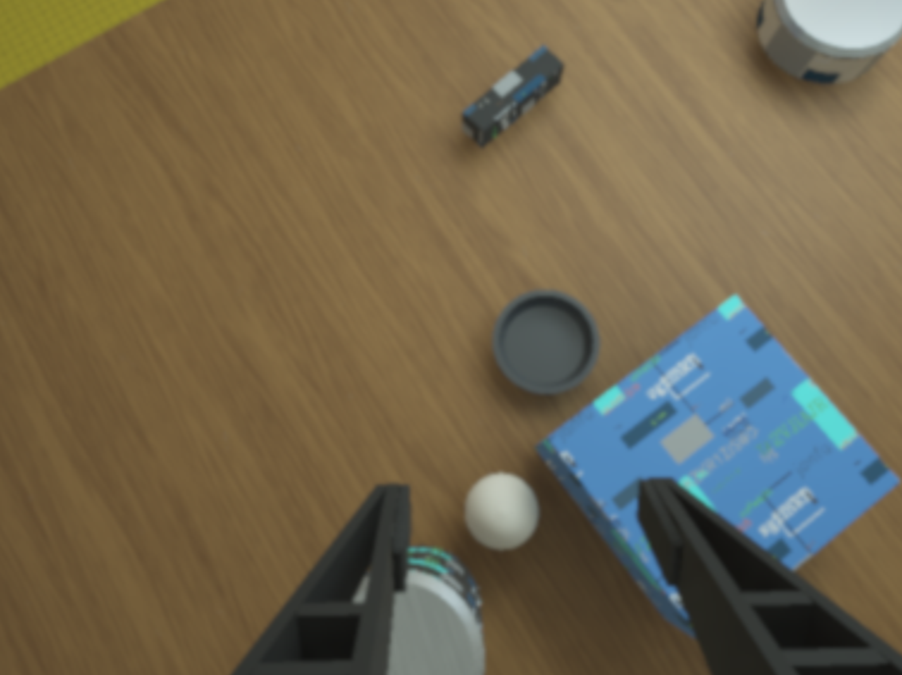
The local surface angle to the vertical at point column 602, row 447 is 90°.
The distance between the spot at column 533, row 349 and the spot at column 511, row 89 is 0.165 m.
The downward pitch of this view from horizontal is 77°.
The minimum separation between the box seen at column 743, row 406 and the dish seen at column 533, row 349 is 0.013 m.
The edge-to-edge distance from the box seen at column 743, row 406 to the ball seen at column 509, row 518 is 0.018 m.
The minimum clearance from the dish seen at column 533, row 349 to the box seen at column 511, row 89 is 0.105 m.
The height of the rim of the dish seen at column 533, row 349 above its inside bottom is 0.010 m.
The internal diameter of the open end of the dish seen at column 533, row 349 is 0.056 m.
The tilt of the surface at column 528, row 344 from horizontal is 0°.
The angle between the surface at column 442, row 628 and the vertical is 90°.
